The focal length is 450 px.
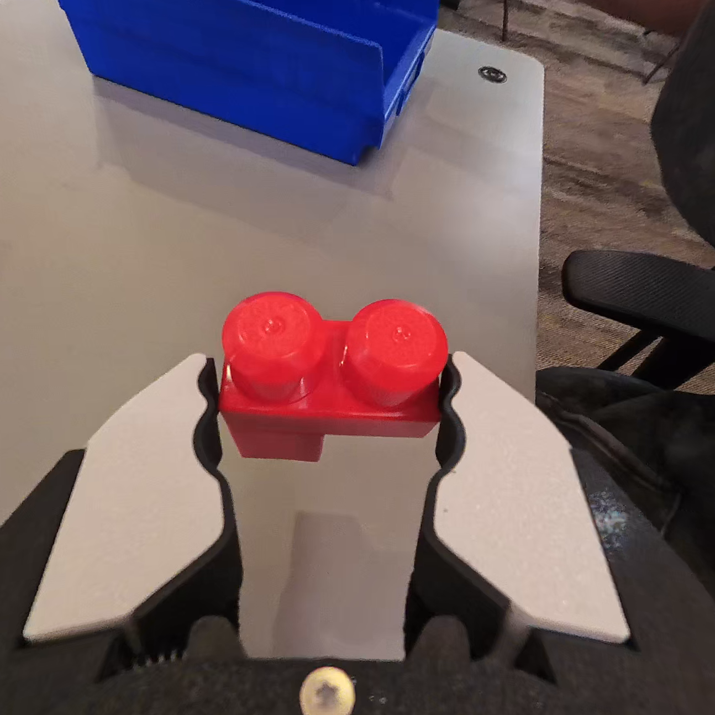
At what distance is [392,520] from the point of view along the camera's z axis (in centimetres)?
24.9

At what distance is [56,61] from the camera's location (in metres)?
0.424

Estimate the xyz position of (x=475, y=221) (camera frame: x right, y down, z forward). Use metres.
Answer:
(0.102, -0.117, 0.408)

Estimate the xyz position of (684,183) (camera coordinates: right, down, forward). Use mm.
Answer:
(204, -107, 300)

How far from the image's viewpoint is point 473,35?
2319 millimetres

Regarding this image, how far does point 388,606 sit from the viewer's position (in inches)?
8.81

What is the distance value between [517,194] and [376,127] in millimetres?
153

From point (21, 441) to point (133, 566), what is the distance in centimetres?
22.8

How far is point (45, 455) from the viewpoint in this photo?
231 mm

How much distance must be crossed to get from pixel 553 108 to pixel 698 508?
7.205 ft

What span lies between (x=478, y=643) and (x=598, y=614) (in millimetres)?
18

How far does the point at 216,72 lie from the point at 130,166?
107 millimetres

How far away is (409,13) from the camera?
48.4 cm

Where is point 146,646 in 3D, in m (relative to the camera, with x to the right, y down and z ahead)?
(-0.030, 0.041, 0.058)

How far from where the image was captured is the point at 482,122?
19.63 inches

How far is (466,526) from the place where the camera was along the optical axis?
7.2 centimetres

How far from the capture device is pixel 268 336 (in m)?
0.109
